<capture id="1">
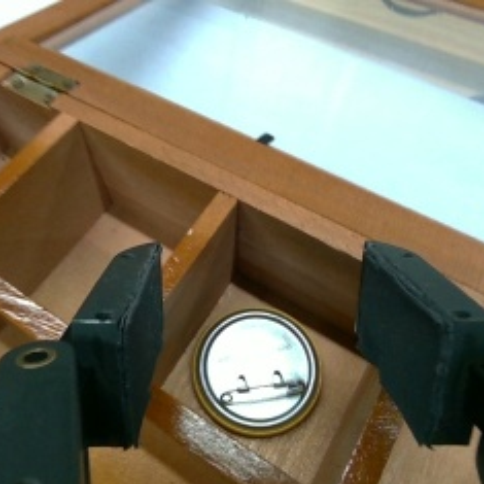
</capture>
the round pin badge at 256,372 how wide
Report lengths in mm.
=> ~41 mm
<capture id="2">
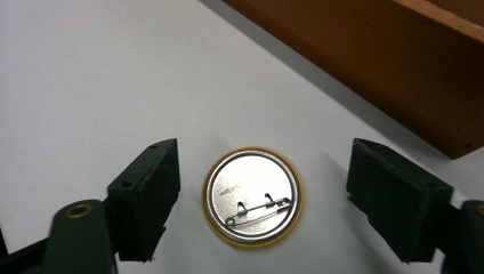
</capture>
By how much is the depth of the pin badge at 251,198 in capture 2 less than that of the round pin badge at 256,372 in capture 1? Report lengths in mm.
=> 41 mm
